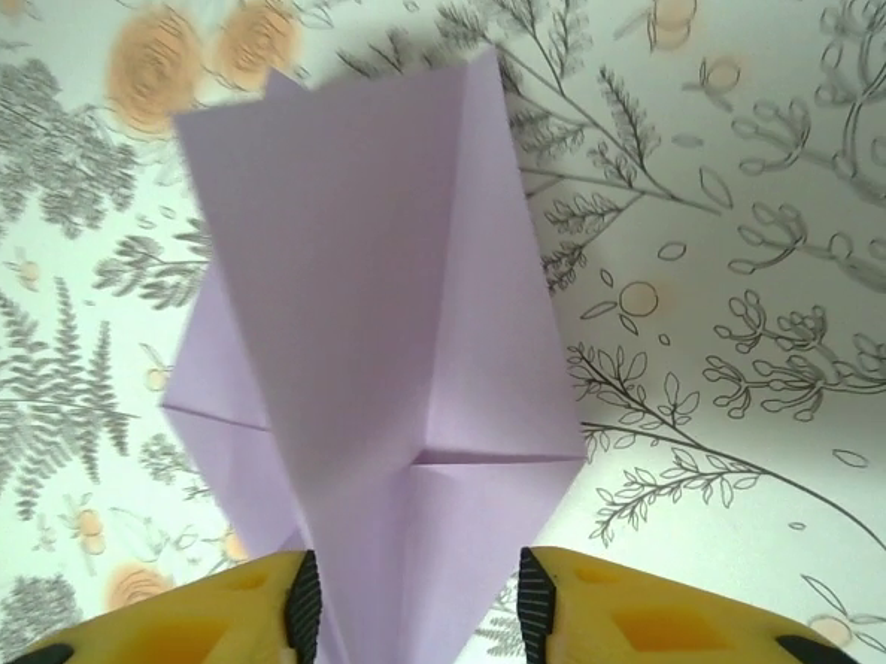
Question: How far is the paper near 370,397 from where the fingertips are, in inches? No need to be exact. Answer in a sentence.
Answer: From the end effector fingertips to the paper near 370,397 it is 2 inches.

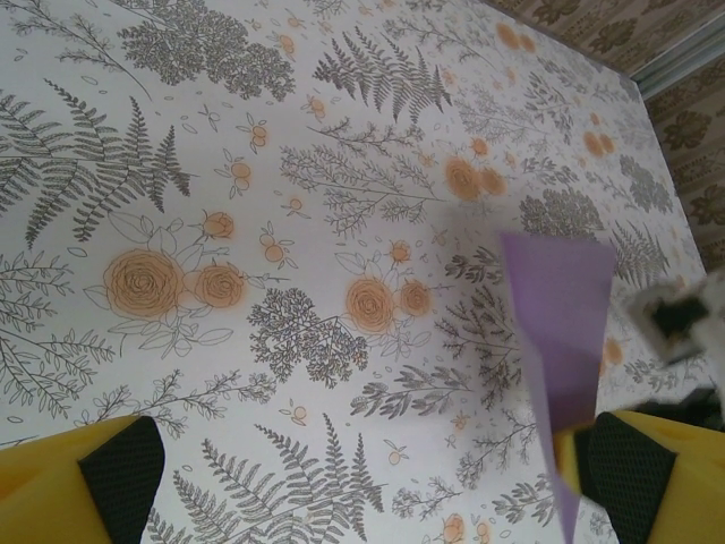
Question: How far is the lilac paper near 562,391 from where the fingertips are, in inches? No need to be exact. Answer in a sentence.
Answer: From the end effector fingertips to the lilac paper near 562,391 it is 9 inches.

